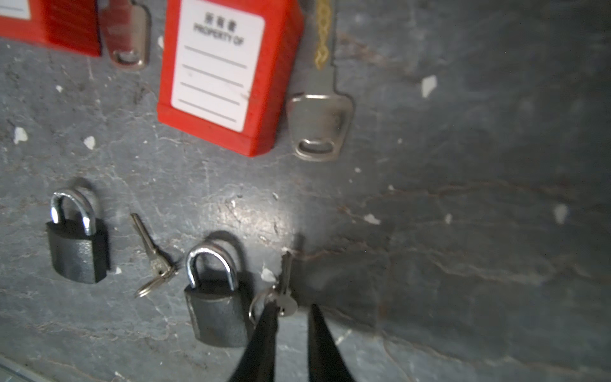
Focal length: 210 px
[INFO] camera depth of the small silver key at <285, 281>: 0.100 meters
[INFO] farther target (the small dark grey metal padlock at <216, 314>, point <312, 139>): The small dark grey metal padlock at <216, 314>
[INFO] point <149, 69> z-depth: 0.094 meters
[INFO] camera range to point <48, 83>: 0.109 meters
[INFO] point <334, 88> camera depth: 0.078 meters
